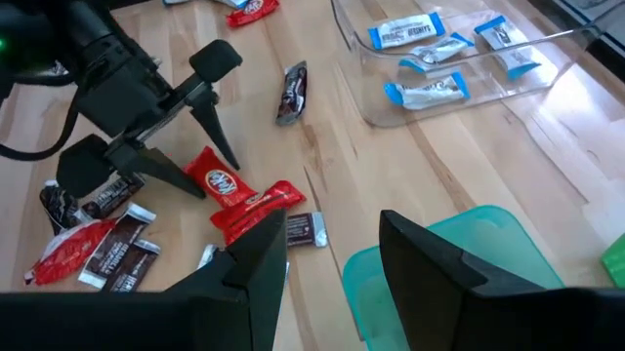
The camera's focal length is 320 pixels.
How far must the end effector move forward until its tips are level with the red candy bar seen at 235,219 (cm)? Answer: Approximately 15.0 cm.
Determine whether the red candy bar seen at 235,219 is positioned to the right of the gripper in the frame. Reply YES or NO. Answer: NO.
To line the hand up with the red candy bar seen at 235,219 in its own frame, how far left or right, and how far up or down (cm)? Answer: Left by 7.7 cm, down by 8.0 cm.
